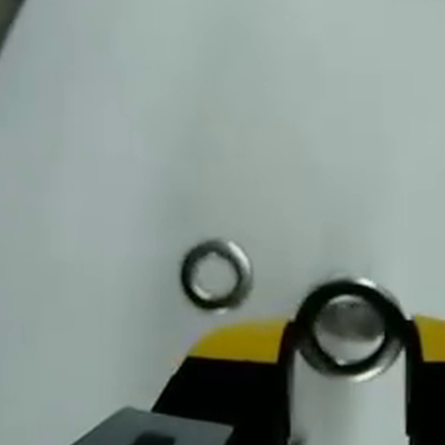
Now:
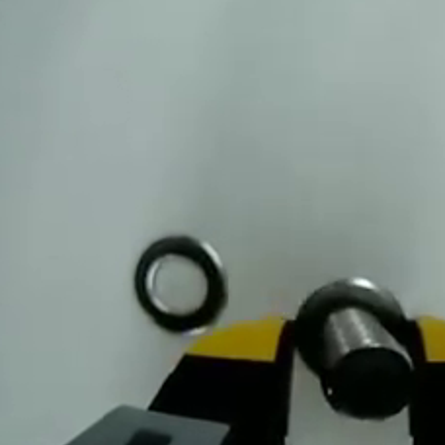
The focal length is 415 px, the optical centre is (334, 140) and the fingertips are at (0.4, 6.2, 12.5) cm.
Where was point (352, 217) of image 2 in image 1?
[344, 231]
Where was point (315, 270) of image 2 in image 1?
[318, 271]
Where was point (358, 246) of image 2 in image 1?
[349, 251]
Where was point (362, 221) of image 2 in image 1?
[351, 234]
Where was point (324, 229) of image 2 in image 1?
[323, 238]
